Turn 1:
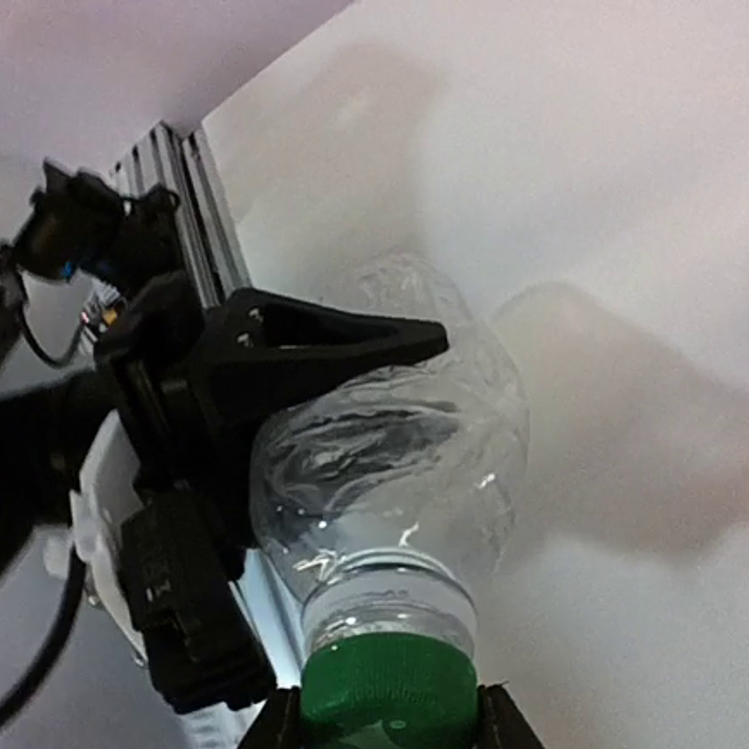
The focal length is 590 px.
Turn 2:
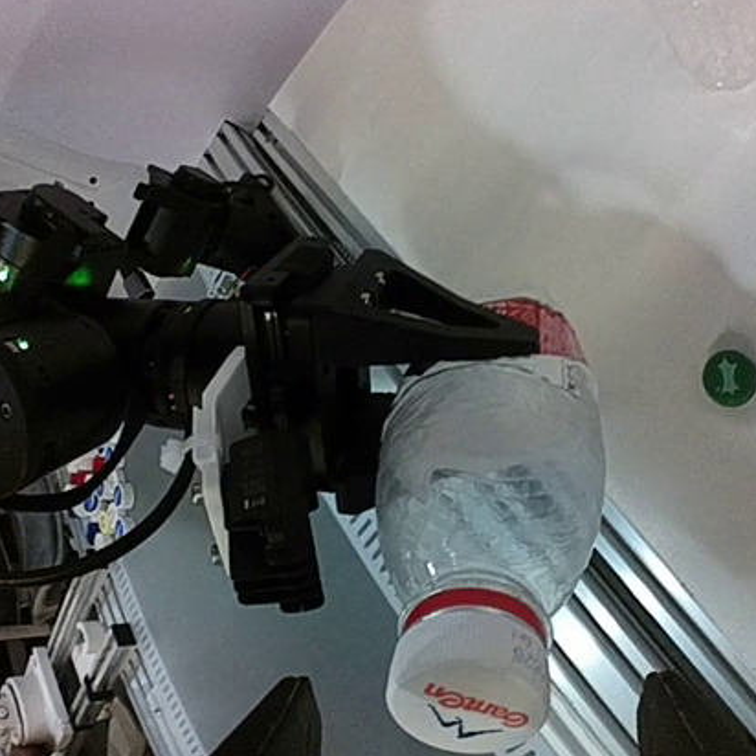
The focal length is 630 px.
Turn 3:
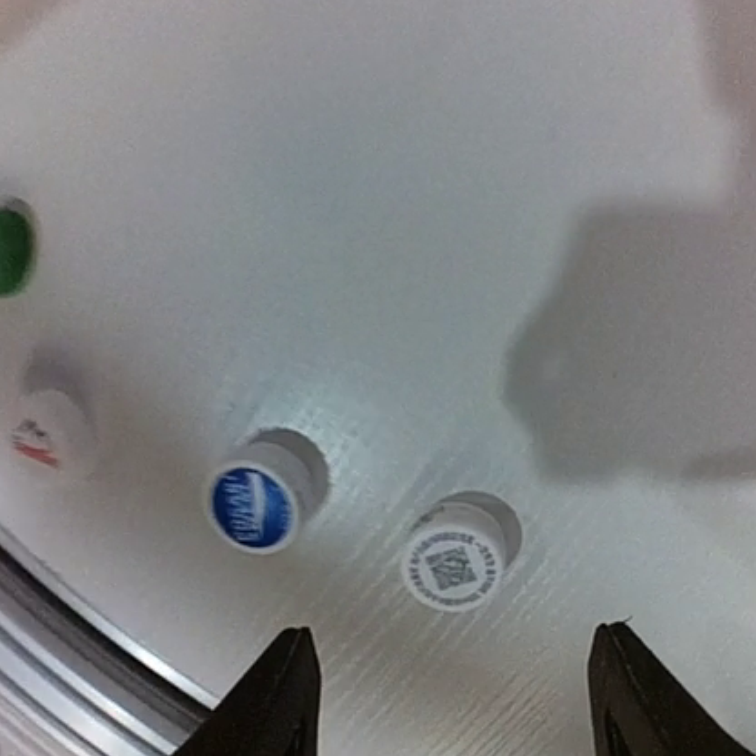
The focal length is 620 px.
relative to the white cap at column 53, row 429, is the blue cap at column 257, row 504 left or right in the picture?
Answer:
right
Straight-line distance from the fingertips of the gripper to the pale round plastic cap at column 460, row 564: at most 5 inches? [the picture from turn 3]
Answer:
yep
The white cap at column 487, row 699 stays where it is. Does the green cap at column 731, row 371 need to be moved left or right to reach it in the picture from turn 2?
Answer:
left
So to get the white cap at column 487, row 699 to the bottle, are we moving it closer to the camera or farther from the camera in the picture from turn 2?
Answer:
farther
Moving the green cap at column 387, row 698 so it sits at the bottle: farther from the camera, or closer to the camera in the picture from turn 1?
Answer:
farther
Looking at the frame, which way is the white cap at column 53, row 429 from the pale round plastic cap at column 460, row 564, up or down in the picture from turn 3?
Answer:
up
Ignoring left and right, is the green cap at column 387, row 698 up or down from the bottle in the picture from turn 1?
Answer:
down
